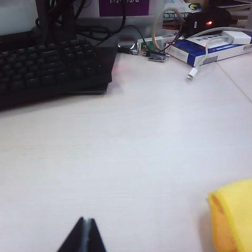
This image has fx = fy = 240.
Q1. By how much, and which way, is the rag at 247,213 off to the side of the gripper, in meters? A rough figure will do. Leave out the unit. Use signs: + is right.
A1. +0.12

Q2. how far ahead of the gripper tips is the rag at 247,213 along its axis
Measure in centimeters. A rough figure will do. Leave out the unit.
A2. 8

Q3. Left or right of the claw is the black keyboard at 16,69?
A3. left

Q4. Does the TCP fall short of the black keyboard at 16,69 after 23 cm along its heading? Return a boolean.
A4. true

